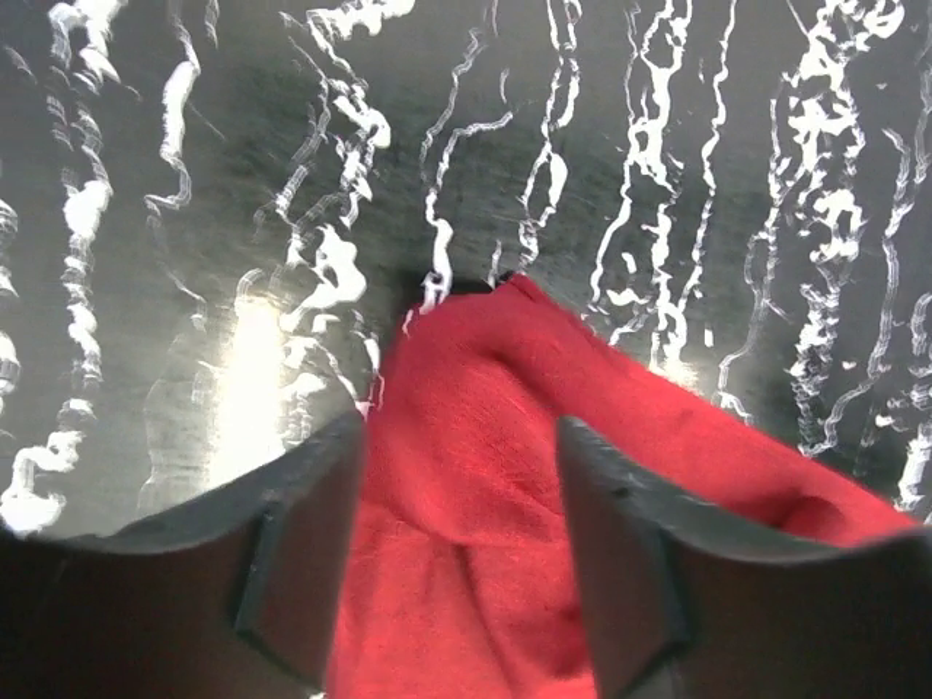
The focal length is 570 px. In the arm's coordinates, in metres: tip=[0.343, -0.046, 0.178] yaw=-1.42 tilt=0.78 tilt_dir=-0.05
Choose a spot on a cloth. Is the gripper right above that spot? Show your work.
Cloth: pixel (460, 605)
Spot straight below the gripper: (409, 361)
Gap right in the image ≈ 0.030 m
Gap up in the image ≈ -0.142 m
Image right, in the arm's axes = (cos(yaw), sin(yaw)) = (cos(-1.42), sin(-1.42)) = (0.150, -0.989)
Image up, in the arm's axes = (-sin(yaw), cos(yaw)) = (0.989, 0.150)
Move = gap right * image right + gap up * image up = 0.030 * (0.150, -0.989) + (-0.142) * (0.989, 0.150) = (-0.136, -0.051) m
New position = tip + move = (0.343, -0.046) + (-0.136, -0.051) = (0.207, -0.097) m
Length of the move = sqrt((-0.136)^2 + (-0.051)^2) = 0.145 m
Lined up (within 0.02 m)? 0.145 >= 0.02, so no
